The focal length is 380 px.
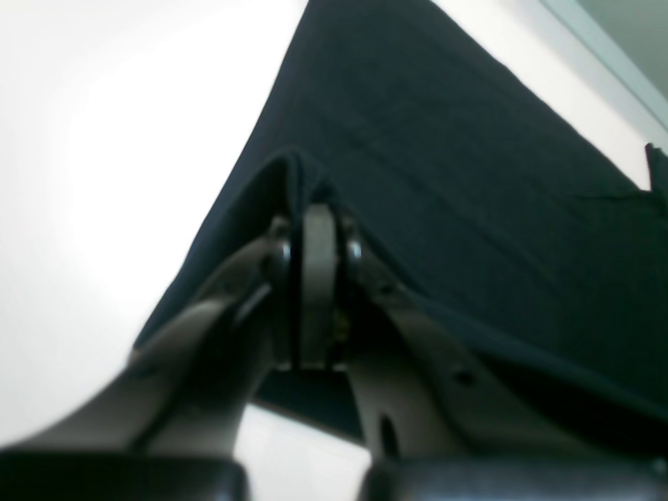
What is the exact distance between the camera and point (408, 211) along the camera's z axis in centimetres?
27.5

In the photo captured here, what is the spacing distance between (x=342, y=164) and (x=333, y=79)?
0.065 m

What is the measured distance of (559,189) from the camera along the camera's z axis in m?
0.376

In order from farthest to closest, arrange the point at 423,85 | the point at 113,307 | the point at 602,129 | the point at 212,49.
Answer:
the point at 602,129, the point at 423,85, the point at 212,49, the point at 113,307

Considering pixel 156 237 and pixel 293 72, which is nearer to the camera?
pixel 156 237

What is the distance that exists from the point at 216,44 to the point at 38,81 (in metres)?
0.101

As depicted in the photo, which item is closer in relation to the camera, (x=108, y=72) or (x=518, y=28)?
(x=108, y=72)

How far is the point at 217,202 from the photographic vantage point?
203mm

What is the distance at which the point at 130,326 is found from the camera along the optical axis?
0.165m

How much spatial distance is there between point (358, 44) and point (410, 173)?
0.108 meters

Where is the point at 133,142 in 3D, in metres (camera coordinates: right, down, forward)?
(-0.104, -0.056, 0.189)

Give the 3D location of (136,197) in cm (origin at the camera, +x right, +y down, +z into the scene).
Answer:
(-9.9, -2.6, 18.2)

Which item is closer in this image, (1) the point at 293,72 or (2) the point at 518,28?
(1) the point at 293,72

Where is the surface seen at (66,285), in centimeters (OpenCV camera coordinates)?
(-11.8, 1.6, 15.8)

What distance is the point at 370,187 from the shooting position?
0.265m

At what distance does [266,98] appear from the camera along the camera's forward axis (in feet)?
0.775

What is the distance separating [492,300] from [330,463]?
16.9cm

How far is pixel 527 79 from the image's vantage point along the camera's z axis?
40.0cm

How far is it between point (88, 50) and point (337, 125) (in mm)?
152

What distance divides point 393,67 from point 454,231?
140 mm

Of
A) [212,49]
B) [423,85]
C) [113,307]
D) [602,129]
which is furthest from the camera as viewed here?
[602,129]

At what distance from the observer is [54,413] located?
5.66 inches

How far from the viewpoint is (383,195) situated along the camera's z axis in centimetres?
26.9
